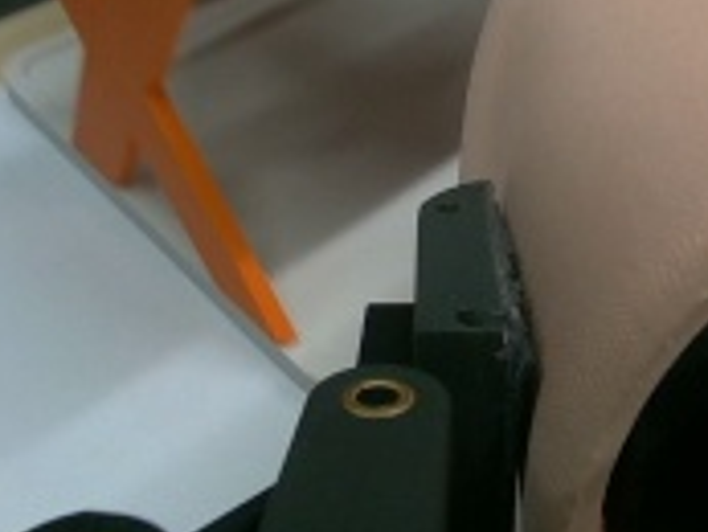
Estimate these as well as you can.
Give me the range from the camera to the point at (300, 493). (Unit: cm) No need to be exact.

Maybe 6 cm.

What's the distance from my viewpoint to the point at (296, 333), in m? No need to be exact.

0.31 m or so.

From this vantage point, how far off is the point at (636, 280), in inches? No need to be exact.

It's about 3 in away.

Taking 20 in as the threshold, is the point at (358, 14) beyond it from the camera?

no

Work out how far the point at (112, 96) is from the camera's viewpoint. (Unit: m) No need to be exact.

Estimated at 0.30 m.

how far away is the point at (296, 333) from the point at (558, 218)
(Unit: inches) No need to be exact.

Just about 9 in.

